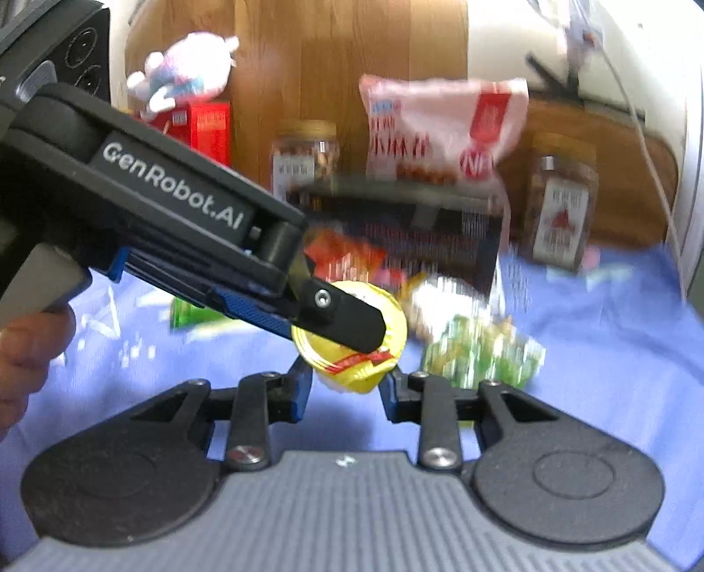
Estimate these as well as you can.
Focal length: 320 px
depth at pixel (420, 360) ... 20.1 centimetres
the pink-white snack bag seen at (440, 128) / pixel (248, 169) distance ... 35.1 centimetres
